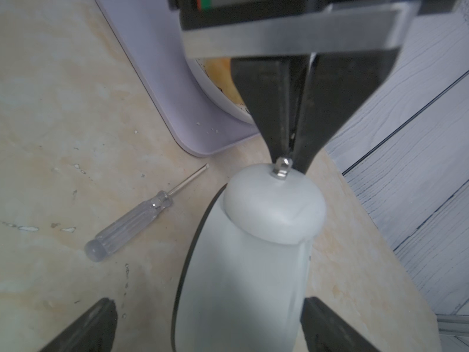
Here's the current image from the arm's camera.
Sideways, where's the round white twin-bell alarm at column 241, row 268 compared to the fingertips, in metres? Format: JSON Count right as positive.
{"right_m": 0.013}

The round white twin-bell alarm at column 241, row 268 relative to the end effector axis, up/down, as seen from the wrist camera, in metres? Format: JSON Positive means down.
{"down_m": -0.020}

